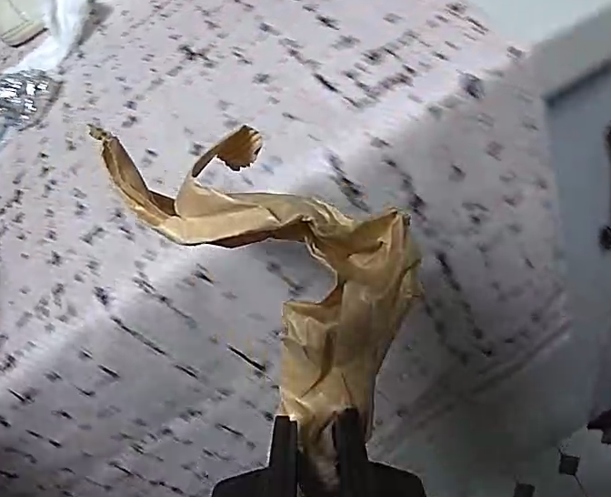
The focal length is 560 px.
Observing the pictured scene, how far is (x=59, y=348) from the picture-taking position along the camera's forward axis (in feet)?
0.74

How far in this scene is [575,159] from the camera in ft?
0.96

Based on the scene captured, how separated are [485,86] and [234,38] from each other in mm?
146

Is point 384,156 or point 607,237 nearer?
point 384,156

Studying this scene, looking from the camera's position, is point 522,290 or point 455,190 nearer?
point 455,190

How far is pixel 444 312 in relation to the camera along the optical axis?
31.0cm

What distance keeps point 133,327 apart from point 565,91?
23.2 centimetres

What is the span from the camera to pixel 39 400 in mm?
238

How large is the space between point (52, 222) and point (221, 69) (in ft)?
0.39

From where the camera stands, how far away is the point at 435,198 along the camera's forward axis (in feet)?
0.80

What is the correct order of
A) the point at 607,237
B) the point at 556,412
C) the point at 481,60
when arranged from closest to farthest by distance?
the point at 481,60 < the point at 607,237 < the point at 556,412

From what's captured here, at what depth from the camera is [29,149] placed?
1.103ft

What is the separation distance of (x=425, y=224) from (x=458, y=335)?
0.11m

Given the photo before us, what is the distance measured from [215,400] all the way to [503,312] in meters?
0.19

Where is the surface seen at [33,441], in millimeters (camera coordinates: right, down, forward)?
(-143, 99, 255)

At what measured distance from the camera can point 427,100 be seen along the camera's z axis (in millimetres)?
211

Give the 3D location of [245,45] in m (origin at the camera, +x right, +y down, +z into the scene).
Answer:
(-0.031, -0.107, 0.280)

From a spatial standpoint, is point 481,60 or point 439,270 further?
point 439,270

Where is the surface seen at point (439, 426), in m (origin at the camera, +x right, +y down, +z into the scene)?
(0.108, 0.142, 0.425)

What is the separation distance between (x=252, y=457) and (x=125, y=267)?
17.2cm

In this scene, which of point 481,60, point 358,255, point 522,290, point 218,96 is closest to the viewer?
point 358,255

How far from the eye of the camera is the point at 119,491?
0.31 meters

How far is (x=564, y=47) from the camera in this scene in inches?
8.33
